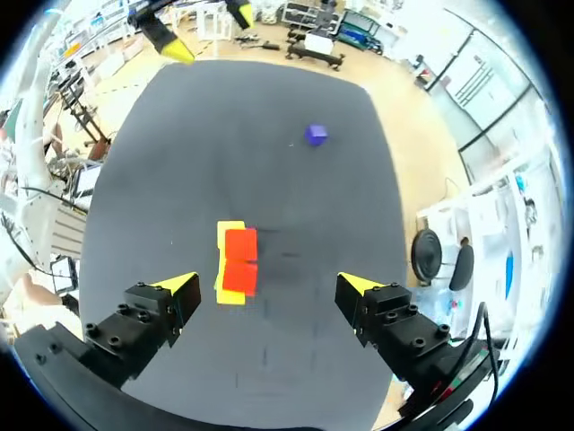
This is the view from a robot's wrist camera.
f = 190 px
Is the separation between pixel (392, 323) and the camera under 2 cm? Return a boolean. False
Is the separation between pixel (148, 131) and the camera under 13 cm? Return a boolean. False
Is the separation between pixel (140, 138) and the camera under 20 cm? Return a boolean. False
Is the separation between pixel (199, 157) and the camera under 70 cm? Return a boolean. True
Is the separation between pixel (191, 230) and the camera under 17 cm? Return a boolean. False
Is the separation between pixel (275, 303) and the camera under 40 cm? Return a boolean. True
